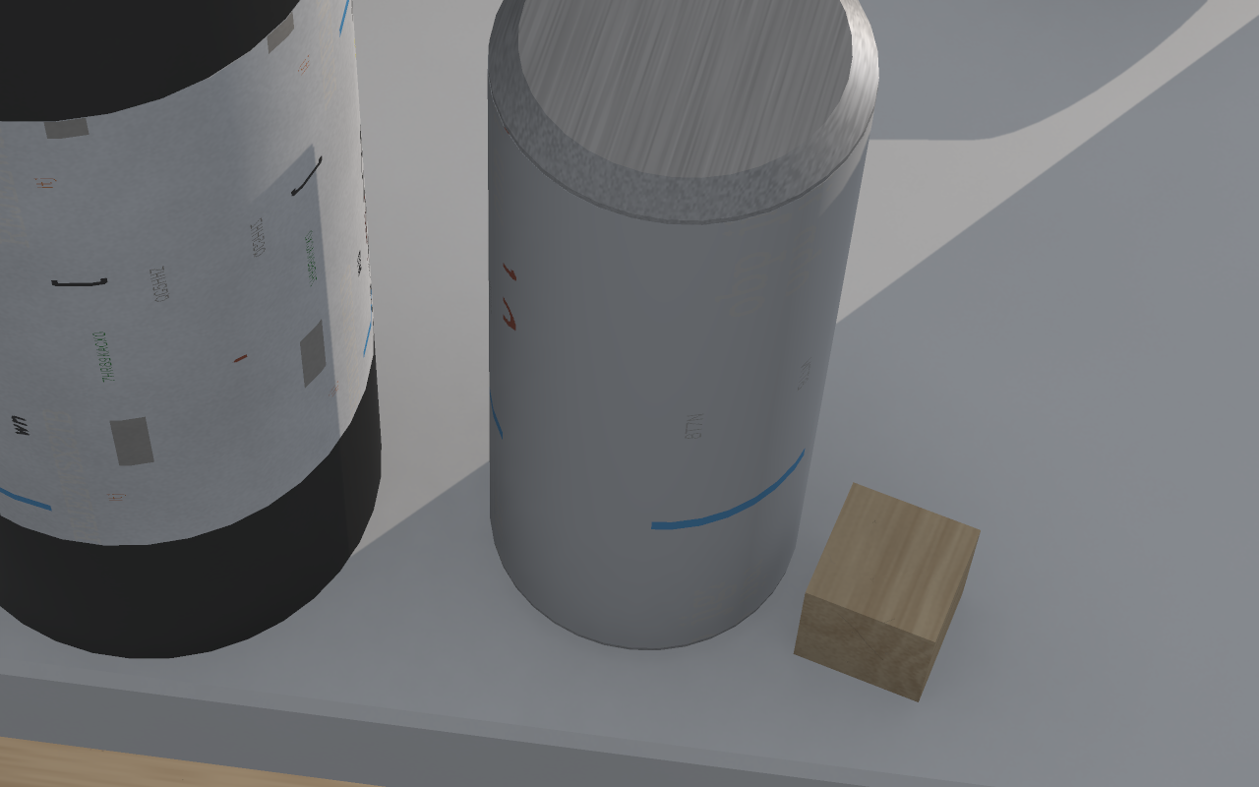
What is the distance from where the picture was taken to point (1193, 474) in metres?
0.519

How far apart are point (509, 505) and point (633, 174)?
0.106 m

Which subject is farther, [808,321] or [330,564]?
[330,564]

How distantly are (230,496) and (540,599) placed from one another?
0.062m

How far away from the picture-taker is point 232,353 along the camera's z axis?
42.3 centimetres

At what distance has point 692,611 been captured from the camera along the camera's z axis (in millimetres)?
482

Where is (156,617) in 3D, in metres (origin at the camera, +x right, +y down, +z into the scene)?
(-0.077, 0.036, 0.480)

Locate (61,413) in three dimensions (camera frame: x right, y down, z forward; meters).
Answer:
(-0.082, 0.003, 0.425)

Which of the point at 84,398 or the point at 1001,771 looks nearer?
the point at 84,398

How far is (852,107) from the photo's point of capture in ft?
1.289

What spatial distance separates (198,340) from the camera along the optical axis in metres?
0.415

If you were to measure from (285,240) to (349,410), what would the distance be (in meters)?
0.062

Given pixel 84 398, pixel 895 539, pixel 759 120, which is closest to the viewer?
pixel 759 120

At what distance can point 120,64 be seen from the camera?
359 millimetres

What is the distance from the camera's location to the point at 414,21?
1.854 ft

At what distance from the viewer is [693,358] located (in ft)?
1.359

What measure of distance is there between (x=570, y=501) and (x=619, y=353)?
0.157 ft
